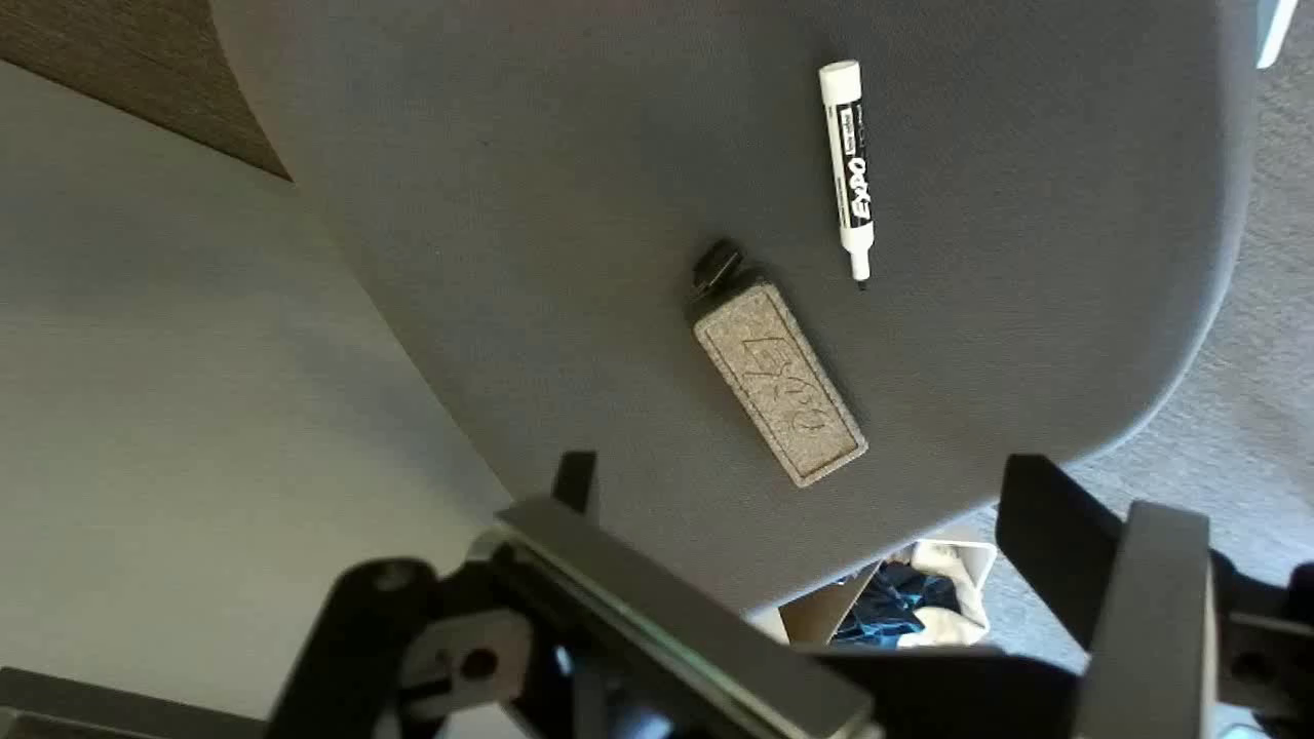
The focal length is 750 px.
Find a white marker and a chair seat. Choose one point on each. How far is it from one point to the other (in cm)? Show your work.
White marker: pixel (848, 169), depth ~ 37.5 cm
Chair seat: pixel (575, 154), depth ~ 37.6 cm
Difference across the image ~ 13.6 cm
Depth difference = 37.6 - 37.5 = 0.1 cm
Total distance = sqrt(difference across the image**2 + depth difference**2) = sqrt(13.6**2 + 0.1**2) = 13.6 cm
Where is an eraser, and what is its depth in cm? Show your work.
Position in the image: (783, 384)
Opposite edges: (703, 257), (830, 472)
Span in the image = sqrt((830 - 703)**2 + (472 - 257)**2) = 250 px
True span ~ 14.7 cm
Depth = focal length * true span / span in the image = 750 * 14.7 / 250 = 44.1 cm
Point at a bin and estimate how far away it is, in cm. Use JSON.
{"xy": [981, 562], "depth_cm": 118.4}
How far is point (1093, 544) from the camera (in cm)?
13.1
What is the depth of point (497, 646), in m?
0.11
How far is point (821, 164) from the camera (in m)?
0.39
